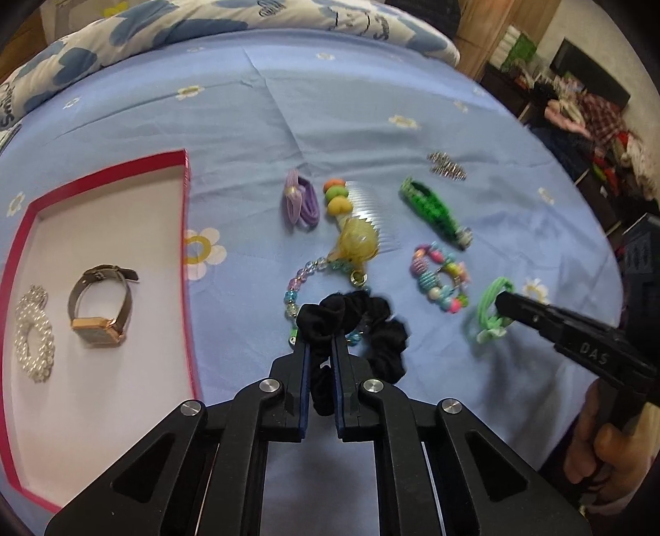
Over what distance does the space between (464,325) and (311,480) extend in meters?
0.159

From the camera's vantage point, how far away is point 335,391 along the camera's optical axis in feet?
0.267

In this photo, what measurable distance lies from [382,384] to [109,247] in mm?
216

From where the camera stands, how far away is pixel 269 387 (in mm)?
76

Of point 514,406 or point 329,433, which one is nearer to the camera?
point 329,433

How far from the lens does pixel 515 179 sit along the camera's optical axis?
0.354 metres

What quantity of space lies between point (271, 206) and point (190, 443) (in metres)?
0.185

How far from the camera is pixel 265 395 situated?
0.072 m

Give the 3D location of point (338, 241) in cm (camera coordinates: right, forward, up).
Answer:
(0.6, 19.3, 2.0)

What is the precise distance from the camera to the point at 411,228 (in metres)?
0.225

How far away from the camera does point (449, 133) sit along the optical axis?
1.197 feet

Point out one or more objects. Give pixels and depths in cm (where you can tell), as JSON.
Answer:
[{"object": "red tray", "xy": [155, 236], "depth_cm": 16.6}, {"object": "bed", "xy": [373, 101], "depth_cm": 35.2}, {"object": "green hair tie", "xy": [486, 302]}, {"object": "bead bracelet", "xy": [439, 276]}, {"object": "black scrunchie", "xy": [373, 330], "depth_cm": 14.9}]

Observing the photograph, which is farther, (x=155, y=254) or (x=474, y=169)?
(x=474, y=169)

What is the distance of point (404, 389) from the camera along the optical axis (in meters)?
0.149

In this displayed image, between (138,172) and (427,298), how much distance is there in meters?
0.282

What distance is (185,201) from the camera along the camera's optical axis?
0.563 ft

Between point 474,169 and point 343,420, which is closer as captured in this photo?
point 343,420

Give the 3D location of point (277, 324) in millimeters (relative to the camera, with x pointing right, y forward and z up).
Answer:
(-33, 157, -36)
